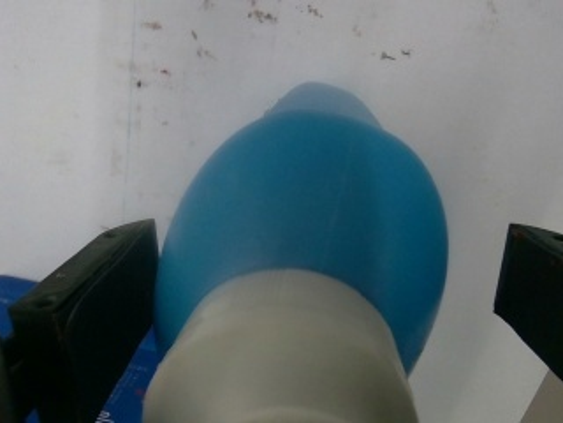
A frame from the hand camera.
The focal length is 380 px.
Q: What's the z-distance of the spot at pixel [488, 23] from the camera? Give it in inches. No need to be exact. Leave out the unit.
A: 8
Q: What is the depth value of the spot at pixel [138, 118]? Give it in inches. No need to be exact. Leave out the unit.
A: 8
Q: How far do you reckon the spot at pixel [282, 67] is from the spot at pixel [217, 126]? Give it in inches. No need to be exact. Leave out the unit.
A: 2
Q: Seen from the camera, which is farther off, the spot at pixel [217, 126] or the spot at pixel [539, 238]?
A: spot at pixel [217, 126]
